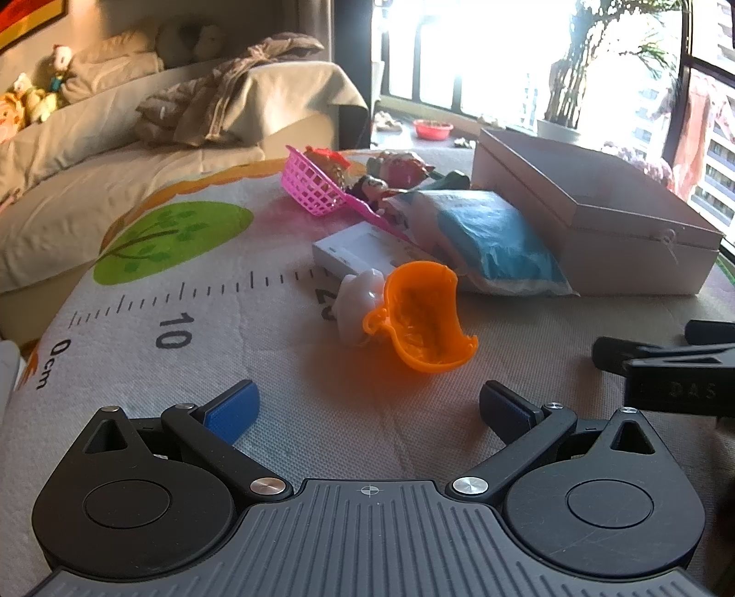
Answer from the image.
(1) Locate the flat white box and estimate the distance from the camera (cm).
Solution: column 353, row 250, 21.3 cm
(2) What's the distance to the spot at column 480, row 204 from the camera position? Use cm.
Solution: 20.8 cm
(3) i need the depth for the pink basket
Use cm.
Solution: 26.6 cm
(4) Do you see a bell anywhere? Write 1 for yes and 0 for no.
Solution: 0
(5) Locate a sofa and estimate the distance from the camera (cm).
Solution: column 92, row 152, 94.3 cm
